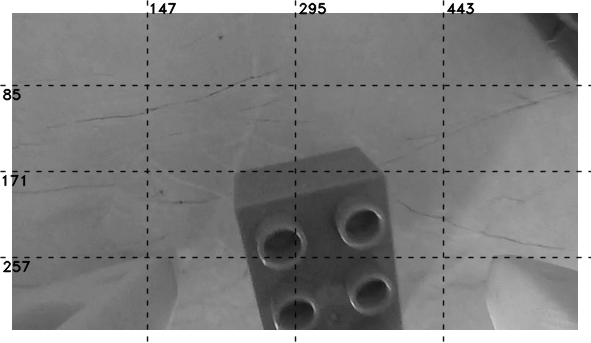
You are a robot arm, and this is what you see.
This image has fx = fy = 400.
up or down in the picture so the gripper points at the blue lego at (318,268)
Up
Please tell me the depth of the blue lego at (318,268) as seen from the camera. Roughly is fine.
0.08 metres
